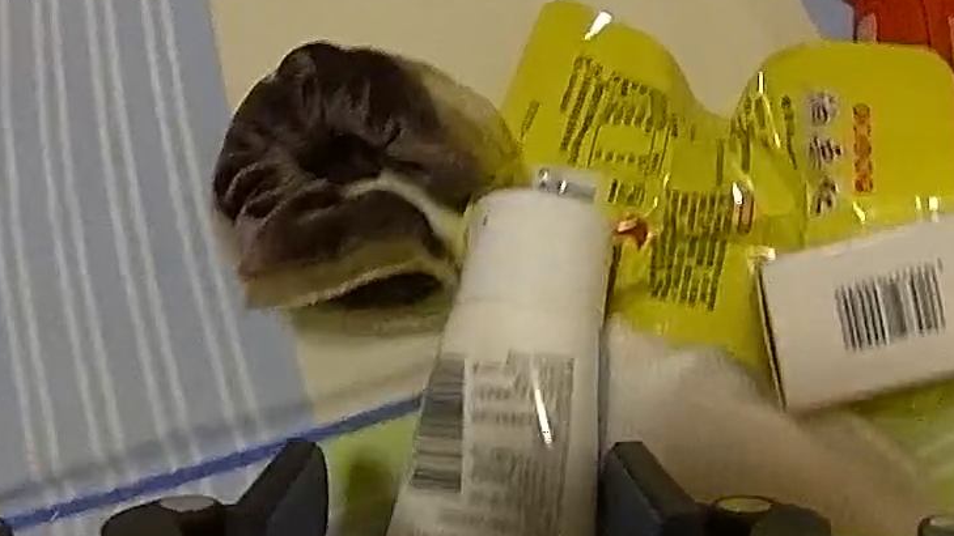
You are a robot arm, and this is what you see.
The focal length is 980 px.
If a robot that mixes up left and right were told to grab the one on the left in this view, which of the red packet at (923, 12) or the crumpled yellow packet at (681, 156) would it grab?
the red packet
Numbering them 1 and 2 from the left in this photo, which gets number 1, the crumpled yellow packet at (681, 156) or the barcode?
the crumpled yellow packet
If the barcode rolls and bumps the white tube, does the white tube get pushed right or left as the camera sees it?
left
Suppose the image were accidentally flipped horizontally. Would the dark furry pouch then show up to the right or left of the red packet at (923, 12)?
right
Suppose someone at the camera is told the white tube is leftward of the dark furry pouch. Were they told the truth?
no
